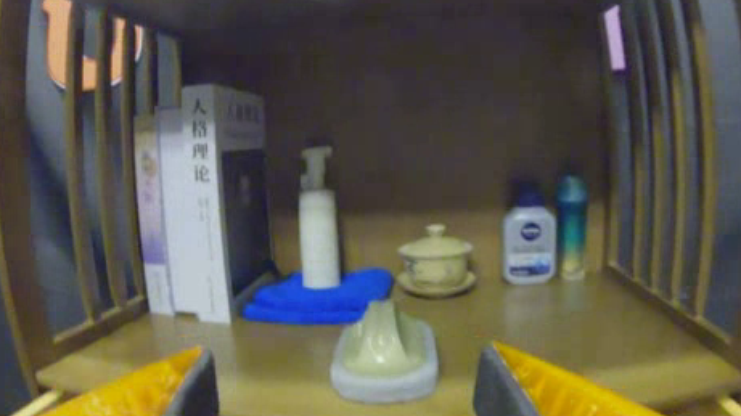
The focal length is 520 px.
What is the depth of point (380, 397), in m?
0.308
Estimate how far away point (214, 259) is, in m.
0.487
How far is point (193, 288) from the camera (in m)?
0.493
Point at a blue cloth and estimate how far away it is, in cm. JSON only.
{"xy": [285, 302], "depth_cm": 49.5}
